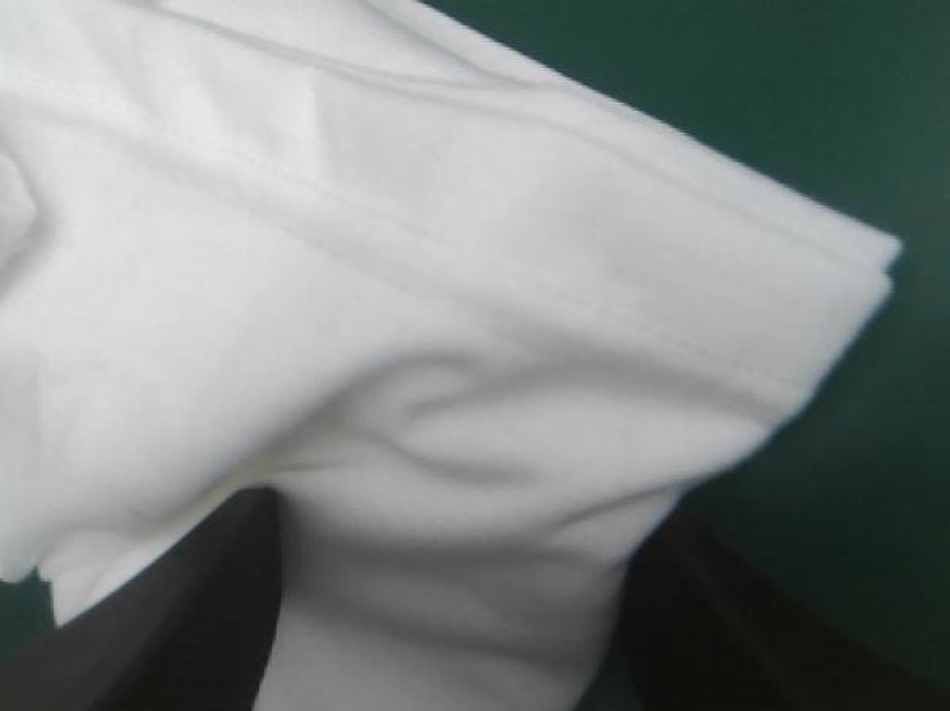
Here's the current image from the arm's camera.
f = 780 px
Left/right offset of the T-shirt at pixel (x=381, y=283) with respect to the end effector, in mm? 10 mm to the left
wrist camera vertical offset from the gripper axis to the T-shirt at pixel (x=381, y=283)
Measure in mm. 42 mm up
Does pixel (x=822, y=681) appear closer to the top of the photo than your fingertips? no
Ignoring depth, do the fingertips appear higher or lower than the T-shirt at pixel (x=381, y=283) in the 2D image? lower
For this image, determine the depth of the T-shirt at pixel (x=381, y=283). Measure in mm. 110 mm
